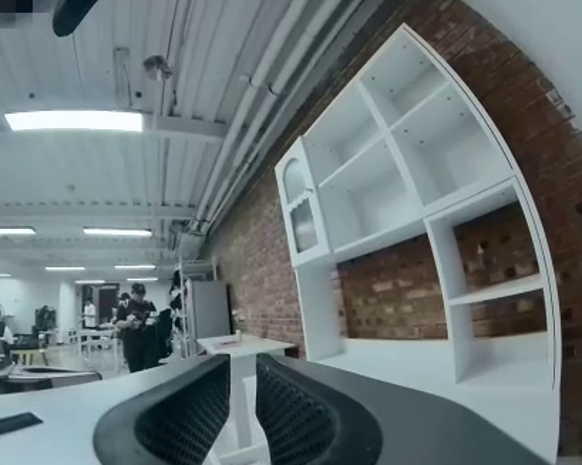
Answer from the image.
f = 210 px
farthest of pixel column 436, row 283 and pixel column 281, row 278 = pixel column 281, row 278
more distant of pixel column 286, row 144 / pixel column 363, row 323 = pixel column 286, row 144
pixel column 184, row 118 camera range = 182 cm
camera-to-pixel column 208, row 256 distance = 398 cm
pixel column 218, row 130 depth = 199 cm
3D dist pixel column 281, row 278 to pixel column 363, row 323 = 87 cm
